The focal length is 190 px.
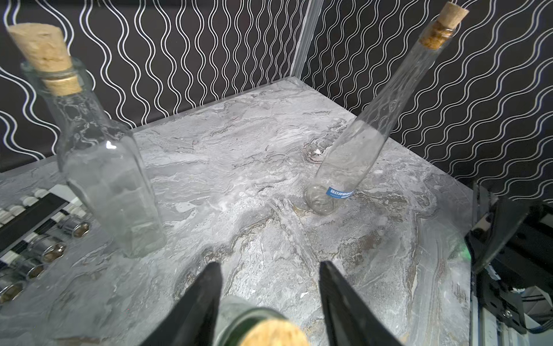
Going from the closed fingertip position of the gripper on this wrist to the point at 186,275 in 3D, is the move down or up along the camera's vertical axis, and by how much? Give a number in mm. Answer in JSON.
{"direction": "down", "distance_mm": 106}

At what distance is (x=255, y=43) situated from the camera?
2.043 feet

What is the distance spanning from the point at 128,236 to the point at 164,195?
0.123 meters

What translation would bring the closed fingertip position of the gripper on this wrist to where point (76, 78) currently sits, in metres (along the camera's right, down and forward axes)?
(-0.135, -0.105, 0.038)

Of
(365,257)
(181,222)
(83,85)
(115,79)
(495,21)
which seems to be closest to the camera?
(83,85)

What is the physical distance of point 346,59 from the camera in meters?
0.721

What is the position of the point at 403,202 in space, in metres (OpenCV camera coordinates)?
(0.332, 0.093, 0.488)

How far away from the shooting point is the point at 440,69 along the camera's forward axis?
0.557 metres

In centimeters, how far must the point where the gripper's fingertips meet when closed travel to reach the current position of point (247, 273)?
24.6

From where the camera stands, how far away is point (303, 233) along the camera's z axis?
0.375m

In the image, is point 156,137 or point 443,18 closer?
point 443,18

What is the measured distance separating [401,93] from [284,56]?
62.6cm

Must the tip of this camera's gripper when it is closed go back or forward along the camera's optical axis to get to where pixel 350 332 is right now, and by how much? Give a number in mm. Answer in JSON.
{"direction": "back", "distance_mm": 34}

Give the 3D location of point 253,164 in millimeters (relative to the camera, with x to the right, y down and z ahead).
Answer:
(-44, 2, 458)

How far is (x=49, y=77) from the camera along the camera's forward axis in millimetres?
123

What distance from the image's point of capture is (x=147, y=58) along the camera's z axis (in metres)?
0.420

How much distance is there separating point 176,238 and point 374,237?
383mm

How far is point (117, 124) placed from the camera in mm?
178

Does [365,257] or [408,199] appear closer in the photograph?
[365,257]

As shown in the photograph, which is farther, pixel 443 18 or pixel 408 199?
pixel 408 199

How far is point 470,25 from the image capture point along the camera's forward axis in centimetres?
48.4

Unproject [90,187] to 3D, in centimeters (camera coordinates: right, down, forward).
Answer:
(-16.2, 2.1, 17.2)

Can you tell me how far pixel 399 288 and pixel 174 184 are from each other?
17.90 inches

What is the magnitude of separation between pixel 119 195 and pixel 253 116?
43.0cm

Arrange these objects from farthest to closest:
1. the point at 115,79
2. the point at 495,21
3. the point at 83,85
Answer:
the point at 495,21 > the point at 115,79 > the point at 83,85

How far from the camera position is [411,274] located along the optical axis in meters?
0.369

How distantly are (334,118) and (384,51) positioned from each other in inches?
9.81
